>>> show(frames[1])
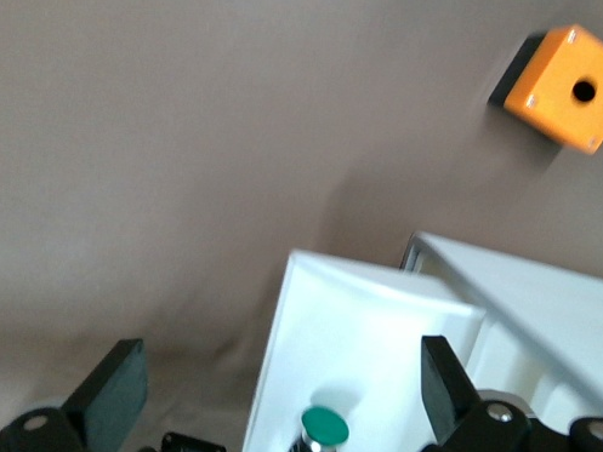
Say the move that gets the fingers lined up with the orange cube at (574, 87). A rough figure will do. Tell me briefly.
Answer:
Jog 226 mm right and 105 mm up.
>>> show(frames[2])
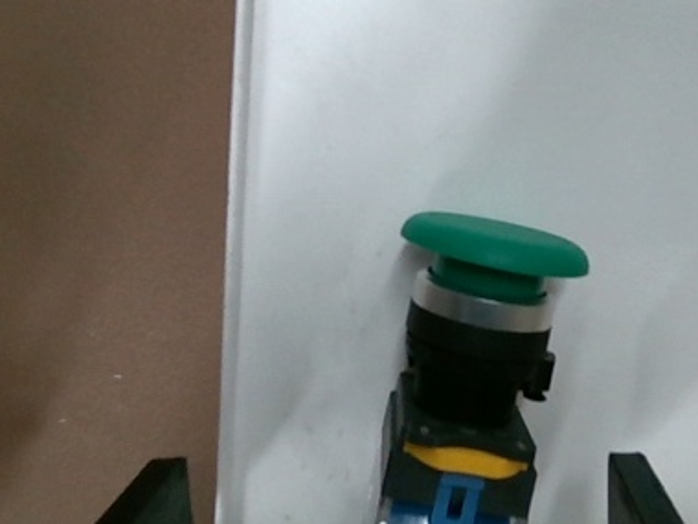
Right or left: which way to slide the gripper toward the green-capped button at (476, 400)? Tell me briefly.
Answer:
Right, I think.
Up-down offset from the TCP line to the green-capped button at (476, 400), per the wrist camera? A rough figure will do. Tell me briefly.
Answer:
Target offset 24 mm up.
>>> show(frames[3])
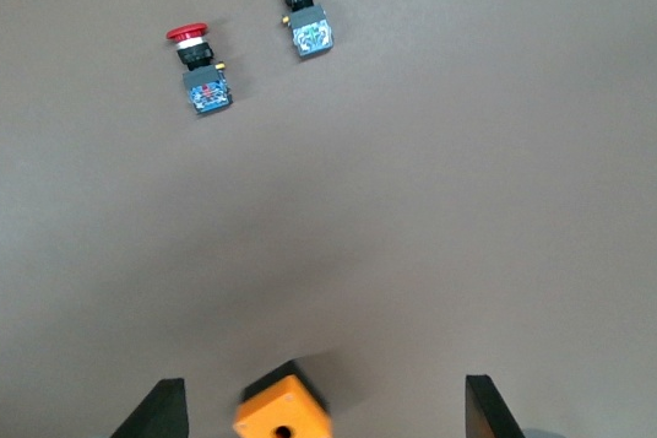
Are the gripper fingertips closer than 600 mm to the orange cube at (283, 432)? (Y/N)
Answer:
Y.
